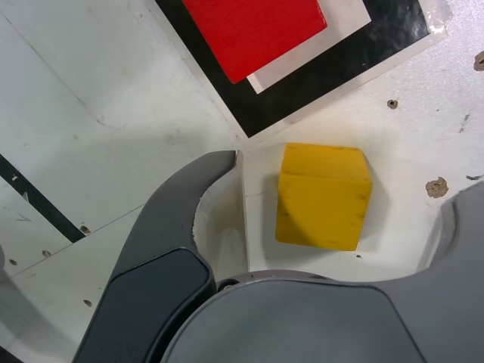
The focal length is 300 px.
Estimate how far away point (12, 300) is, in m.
0.327
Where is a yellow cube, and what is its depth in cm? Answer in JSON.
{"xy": [325, 181], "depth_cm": 13.1}
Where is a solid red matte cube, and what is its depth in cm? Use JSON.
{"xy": [247, 33], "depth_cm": 10.5}
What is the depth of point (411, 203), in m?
0.167
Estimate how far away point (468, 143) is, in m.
0.145
